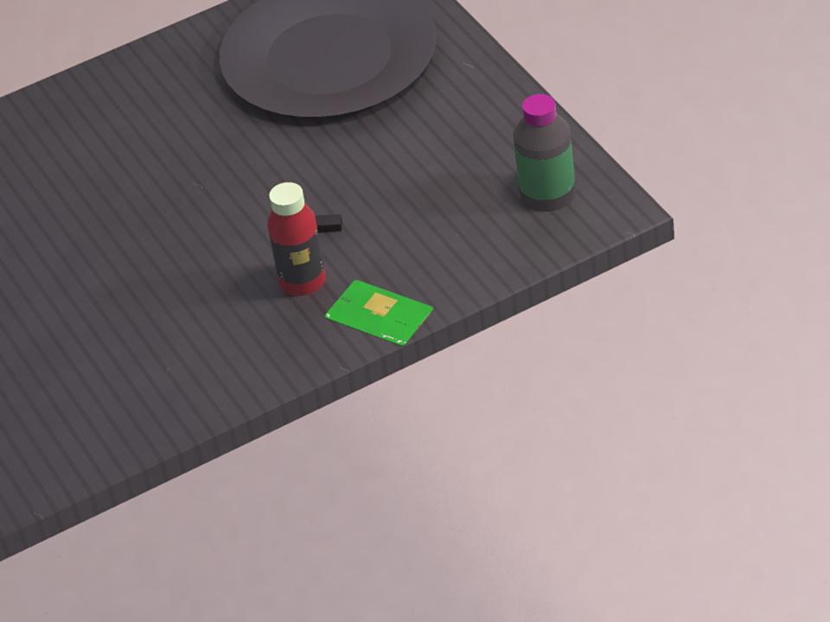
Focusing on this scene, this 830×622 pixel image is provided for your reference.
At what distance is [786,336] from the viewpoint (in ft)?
12.20

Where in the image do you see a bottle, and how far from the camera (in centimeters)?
(544,156), 254.2 centimeters

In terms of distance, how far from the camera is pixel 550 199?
2.58 m

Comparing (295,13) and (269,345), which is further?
(295,13)

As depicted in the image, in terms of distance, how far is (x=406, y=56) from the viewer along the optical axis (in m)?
2.76

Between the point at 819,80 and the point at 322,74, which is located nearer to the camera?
the point at 322,74

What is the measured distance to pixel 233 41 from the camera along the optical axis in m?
2.80

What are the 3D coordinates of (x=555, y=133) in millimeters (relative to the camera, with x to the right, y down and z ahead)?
(129, -163, 2537)

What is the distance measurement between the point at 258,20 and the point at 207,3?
1573 mm

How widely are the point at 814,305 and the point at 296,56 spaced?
1198 mm

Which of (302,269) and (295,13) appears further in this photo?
(295,13)

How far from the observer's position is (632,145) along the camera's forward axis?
4.03 metres

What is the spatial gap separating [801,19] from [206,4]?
93.5 centimetres

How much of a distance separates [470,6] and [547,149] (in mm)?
1791

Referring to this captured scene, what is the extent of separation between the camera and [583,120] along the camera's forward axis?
13.380 feet

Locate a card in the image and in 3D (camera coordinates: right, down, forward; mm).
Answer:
(379, 313), at (-33, 2, 2517)

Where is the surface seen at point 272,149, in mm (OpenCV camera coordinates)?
(-139, -158, 2697)

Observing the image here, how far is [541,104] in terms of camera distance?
2.53 metres

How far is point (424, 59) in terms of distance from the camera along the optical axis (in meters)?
2.75
